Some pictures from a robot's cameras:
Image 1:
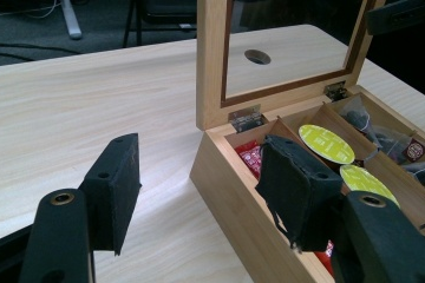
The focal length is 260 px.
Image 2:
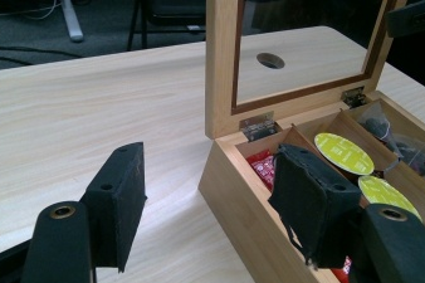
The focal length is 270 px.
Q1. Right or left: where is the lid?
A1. right

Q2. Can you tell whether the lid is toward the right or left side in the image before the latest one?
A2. right

